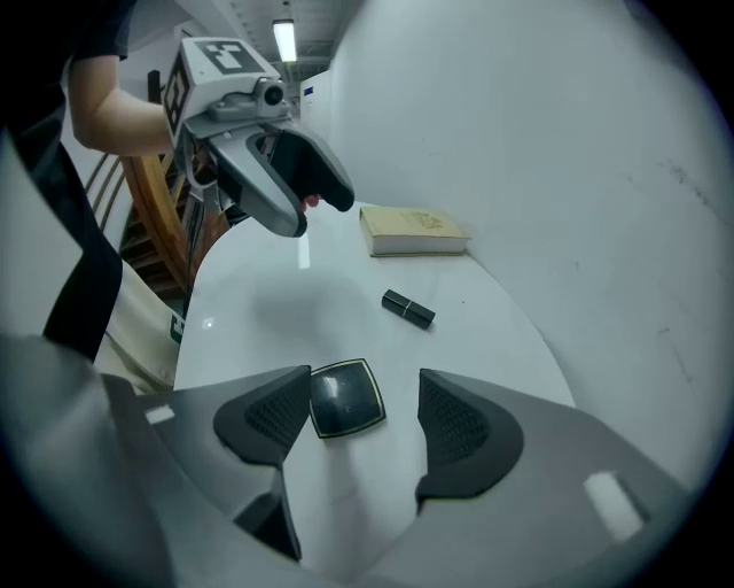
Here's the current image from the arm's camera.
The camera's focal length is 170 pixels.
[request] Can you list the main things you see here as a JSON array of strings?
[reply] ["white table", "square black case with a light-coloured edge", "black tube with a thin band", "thick book with a yellowish cover", "handheld gripper with printed markers", "person's arm", "wooden staircase", "white wall", "ceiling light"]
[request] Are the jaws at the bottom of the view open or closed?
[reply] They are open.
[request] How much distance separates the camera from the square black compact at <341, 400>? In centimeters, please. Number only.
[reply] 14.3
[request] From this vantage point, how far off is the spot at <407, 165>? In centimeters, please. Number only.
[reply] 52.7
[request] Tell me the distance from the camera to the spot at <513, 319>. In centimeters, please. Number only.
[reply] 24.3
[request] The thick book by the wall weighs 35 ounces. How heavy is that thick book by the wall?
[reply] The thick book weighs 35 ounces.
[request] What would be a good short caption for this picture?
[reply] Two grippers over a white table
